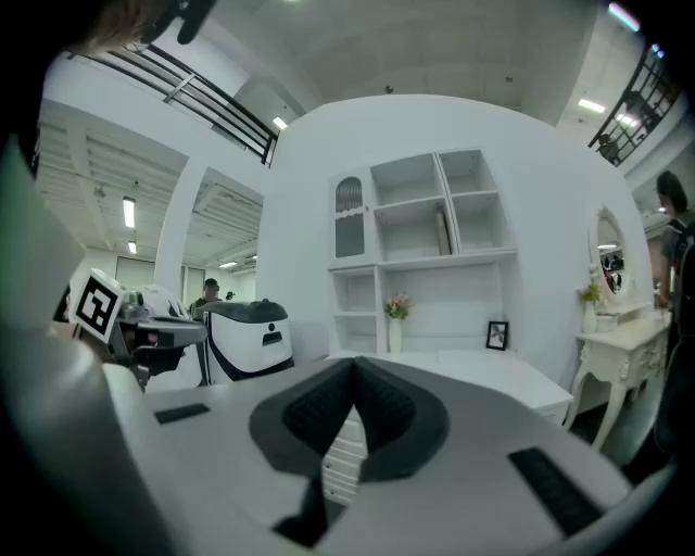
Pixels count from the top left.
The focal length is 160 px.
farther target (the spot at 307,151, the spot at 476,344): The spot at 307,151
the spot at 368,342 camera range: 1.040 meters
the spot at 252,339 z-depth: 0.848 meters
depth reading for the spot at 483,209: 0.781 meters
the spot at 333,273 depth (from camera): 0.956 meters
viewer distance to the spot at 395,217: 0.975 meters
